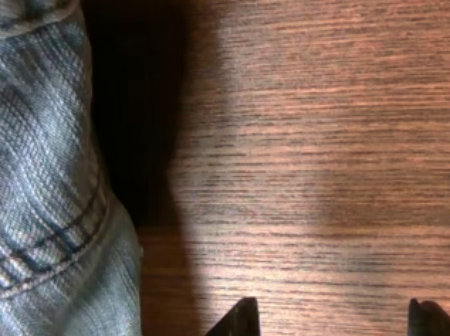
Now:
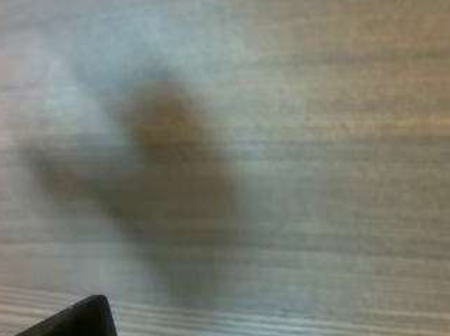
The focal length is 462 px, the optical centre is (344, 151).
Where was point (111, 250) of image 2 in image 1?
out of view
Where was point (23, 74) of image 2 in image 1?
out of view
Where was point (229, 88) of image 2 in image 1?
out of view
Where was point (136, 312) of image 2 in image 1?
out of view
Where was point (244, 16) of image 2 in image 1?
out of view
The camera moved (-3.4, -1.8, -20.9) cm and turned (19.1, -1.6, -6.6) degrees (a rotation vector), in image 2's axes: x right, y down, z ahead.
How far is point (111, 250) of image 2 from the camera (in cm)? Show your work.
In image 1: out of view, so can't triangulate
Estimated depth: about 36.0 cm
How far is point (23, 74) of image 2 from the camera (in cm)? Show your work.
In image 1: out of view, so can't triangulate
Estimated depth: about 39.1 cm
